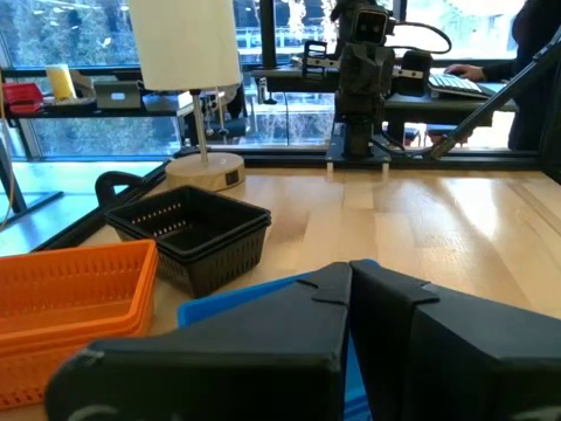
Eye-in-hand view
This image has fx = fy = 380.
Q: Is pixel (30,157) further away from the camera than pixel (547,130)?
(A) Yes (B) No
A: A
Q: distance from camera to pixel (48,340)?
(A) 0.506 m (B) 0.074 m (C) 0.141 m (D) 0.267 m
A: D
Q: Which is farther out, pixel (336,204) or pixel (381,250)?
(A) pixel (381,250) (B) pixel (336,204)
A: B
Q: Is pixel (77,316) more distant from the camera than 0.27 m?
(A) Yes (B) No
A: A
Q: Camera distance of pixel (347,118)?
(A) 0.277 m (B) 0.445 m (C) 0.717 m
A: C
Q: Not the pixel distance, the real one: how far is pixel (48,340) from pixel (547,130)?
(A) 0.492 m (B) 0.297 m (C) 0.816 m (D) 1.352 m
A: C
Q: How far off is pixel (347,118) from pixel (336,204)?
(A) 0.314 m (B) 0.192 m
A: B
